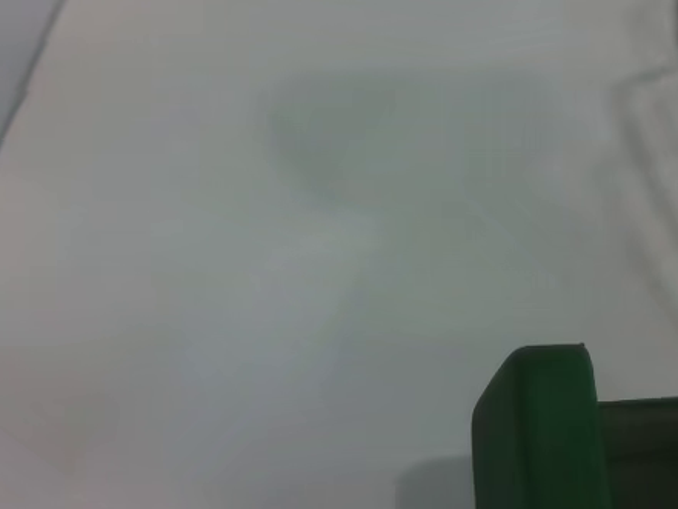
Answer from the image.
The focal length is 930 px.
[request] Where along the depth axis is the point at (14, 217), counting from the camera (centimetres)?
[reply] Estimated at 36.5 cm.
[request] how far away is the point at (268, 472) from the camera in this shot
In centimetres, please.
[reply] Somewhere near 30.8 cm.
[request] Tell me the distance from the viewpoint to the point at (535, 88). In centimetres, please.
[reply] 34.6 cm or so.
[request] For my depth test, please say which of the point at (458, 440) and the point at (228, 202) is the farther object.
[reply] The point at (228, 202) sits farther back.
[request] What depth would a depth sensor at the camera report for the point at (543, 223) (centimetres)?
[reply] 32.4 cm from the camera.
